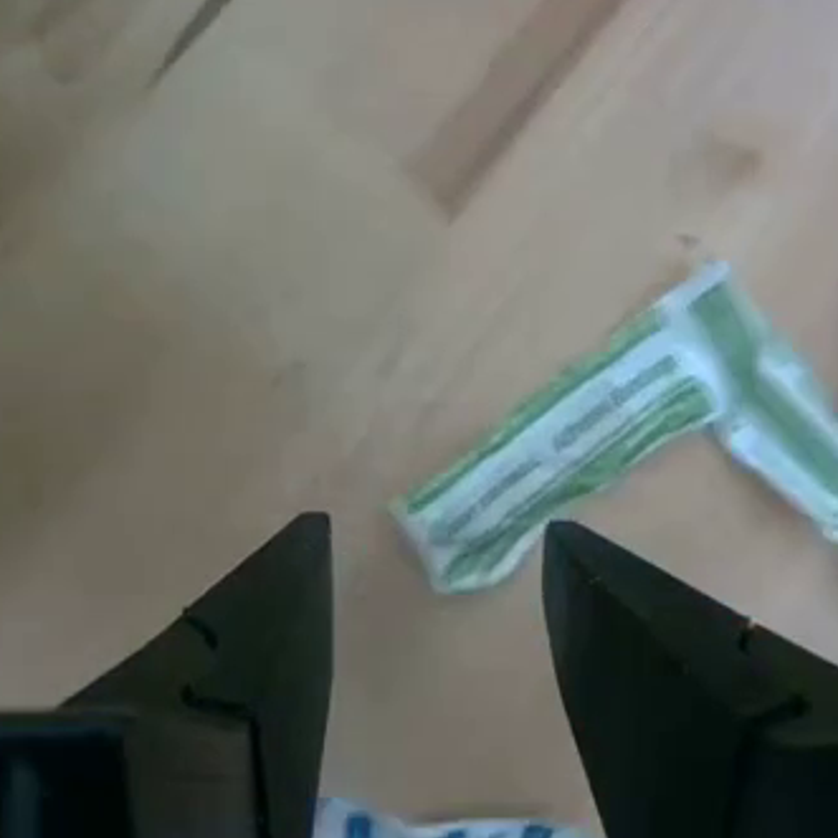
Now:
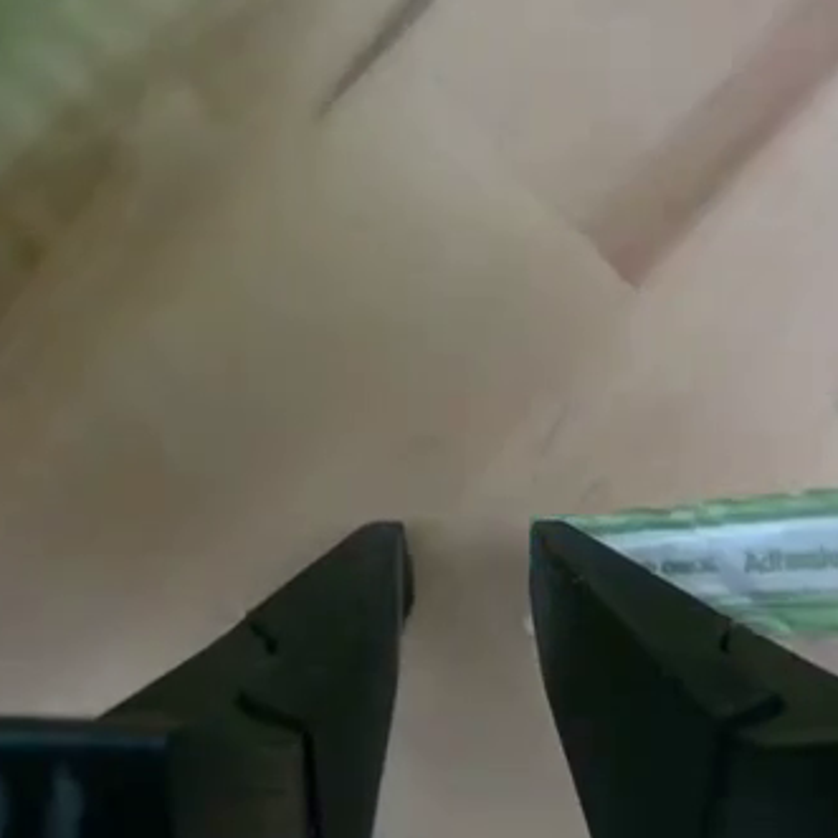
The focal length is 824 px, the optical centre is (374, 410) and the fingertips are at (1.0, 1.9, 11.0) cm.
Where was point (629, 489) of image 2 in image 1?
[457, 399]
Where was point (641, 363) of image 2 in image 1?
[462, 285]
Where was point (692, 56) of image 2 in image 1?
[466, 25]
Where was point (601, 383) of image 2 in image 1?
[431, 305]
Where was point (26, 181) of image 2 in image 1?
out of view
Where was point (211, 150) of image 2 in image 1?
[55, 109]
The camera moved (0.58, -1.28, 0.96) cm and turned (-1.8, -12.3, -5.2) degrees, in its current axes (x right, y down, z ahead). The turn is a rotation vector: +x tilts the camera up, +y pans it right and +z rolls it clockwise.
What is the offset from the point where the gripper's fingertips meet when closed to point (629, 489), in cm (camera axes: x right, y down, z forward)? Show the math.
In image 1: (457, 399)
Lens distortion: small
With the camera's turn undone = (457, 399) rotated by (1.8, 12.3, 5.2) degrees = (644, 388)
Disparity in y = 388 − 489 = -101 px
Pixels from centre = 388 − 410 = -22 px
Depth = (focal length × move down − pixels from centre × move ahead) ÷ disparity = (824 × (-1.28) − (-22) × 0.96) ÷ (-101) = (-1054.72 − (-21.12)) ÷ (-101) = -1033.6 ÷ (-101) = 10.2 cm
Right of the camera = (x − centre x) × depth ÷ focal length = (629 − 374) × 10.2 ÷ 824 = 3.2 cm
Down from the camera = (y − centre y) × depth ÷ focal length = (489 − 410) × 10.2 ÷ 824 = 1.0 cm
From the fingertips = (right, down, depth) − fingertips = (3.2, 1.0, 10.2) − (1.0, 1.9, 11.0) = (2.2, -0.9, -0.8) cm
Between the fingers? maybe
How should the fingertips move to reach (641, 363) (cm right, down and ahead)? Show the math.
In image 1: (462, 285)
Lens distortion: small
With the camera's turn undone = (462, 285) rotated by (1.8, 12.3, 5.2) degrees = (662, 269)
Disparity in y = 269 − 363 = -94 px
Pixels from centre = 269 − 410 = -141 px
Depth = (focal length × move down − pixels from centre × move ahead) ÷ disparity = (824 × (-1.28) − (-141) × 0.96) ÷ (-94) = (-1054.72 − (-135.36)) ÷ (-94) = -919.36 ÷ (-94) = 9.8 cm
Right of the camera = (x − centre x) × depth ÷ focal length = (641 − 374) × 9.8 ÷ 824 = 3.2 cm
Down from the camera = (y − centre y) × depth ÷ focal length = (363 − 410) × 9.8 ÷ 824 = -0.6 cm
From the fingertips = (right, down, depth) − fingertips = (3.2, -0.6, 9.8) − (1.0, 1.9, 11.0) = (2.2, -2.5, -1.2) cm
Between the fingers? no
